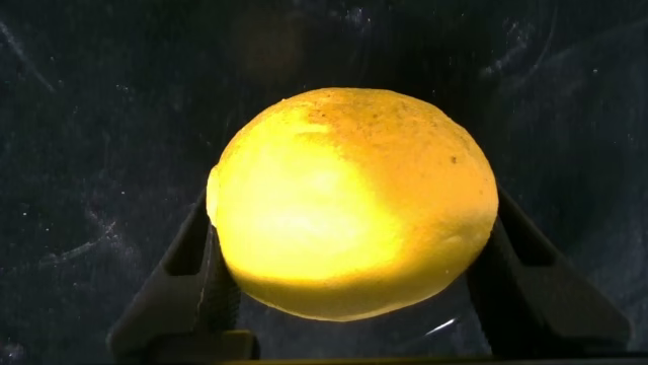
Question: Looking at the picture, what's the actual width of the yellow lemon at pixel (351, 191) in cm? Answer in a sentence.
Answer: From the image, the width of the yellow lemon at pixel (351, 191) is estimated at 6.8 cm.

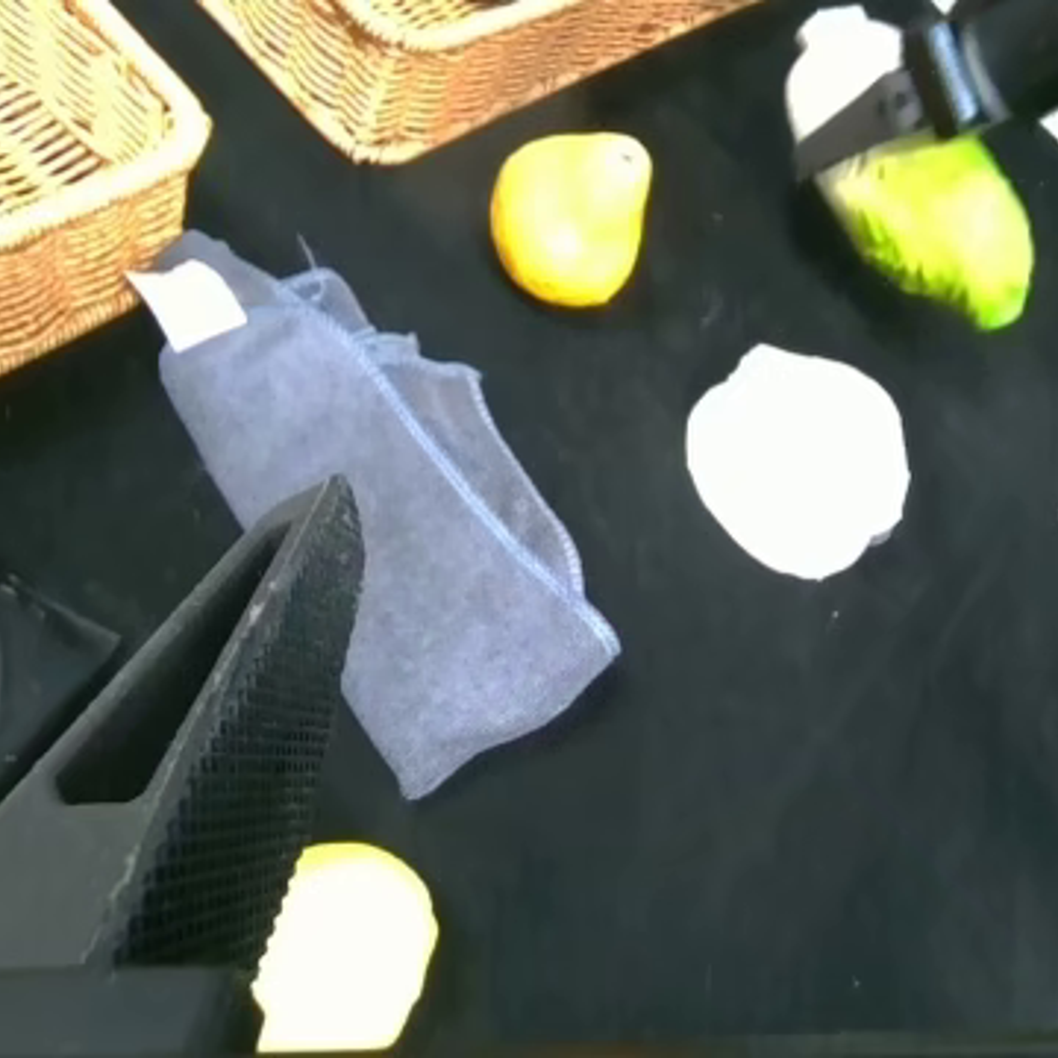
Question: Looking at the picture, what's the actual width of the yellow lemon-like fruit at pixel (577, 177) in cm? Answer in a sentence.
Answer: From the image, the width of the yellow lemon-like fruit at pixel (577, 177) is estimated at 6.6 cm.

